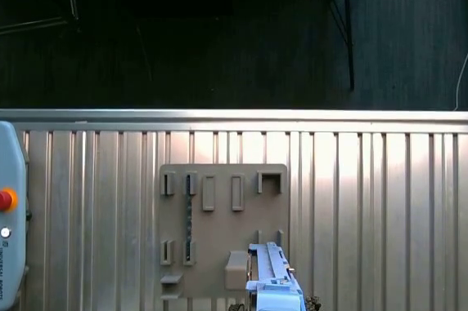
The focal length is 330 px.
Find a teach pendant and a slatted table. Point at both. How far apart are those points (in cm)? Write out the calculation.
Teach pendant: at (2, 244), depth ≈ 48.9 cm
Slatted table: at (399, 228), depth ≈ 53.1 cm
Gap across the image ≈ 62.4 cm
Depth gap = 53.1 - 48.9 = 4.2 cm
Total distance = √(gap across the image² + depth gap²) = √(62.4² + 4.2²) = 62.5 cm
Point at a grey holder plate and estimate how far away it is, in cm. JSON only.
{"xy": [223, 195], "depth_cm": 52.0}
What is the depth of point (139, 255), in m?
0.531
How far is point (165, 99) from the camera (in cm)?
134.5
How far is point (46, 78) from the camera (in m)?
1.356
